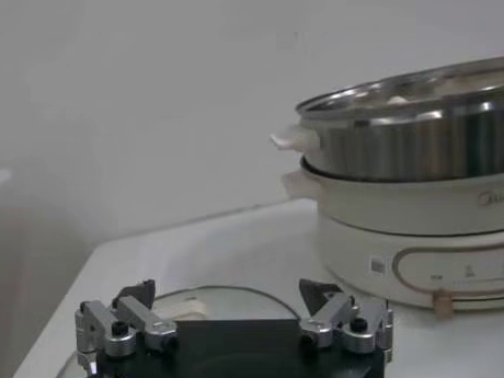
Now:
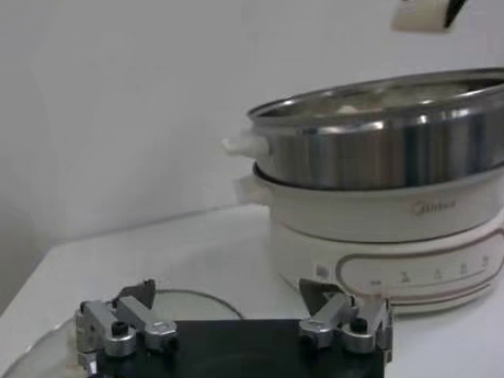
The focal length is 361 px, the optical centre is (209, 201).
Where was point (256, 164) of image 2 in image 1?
[305, 159]
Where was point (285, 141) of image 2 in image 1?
[336, 134]
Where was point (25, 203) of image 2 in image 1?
[74, 203]
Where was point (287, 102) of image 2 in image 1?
[336, 95]
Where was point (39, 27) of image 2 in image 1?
[86, 34]
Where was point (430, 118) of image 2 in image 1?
[494, 105]
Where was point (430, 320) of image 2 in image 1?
[496, 317]
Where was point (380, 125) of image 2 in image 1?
[438, 114]
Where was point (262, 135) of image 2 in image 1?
[311, 129]
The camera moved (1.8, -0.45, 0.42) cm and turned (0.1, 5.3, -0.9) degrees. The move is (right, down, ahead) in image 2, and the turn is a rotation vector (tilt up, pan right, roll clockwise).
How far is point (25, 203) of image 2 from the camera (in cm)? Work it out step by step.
Same point in image 1: (74, 203)
Lens distortion: small
Without the rotation = (74, 203) rotated by (-0.1, -5.3, 0.9) degrees = (34, 201)
Disparity in x = 34 − 25 = 9 px, too small to triangulate
Estimated depth ≈ 73.9 cm
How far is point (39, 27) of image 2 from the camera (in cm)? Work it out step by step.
Same point in image 1: (86, 34)
Lens distortion: small
Without the rotation = (86, 34) rotated by (-0.1, -5.3, 0.9) degrees = (50, 26)
Disparity in x = 50 − 39 = 11 px
Pixels from centre = 50 − 209 = -159 px
Depth = (focal length × move right − pixels from centre × move ahead) ÷ disparity = (361 × 1.8 − (-159) × 0.42) ÷ 11 = (649.8 − (-66.78)) ÷ 11 = 716.58 ÷ 11 = 65.1 cm
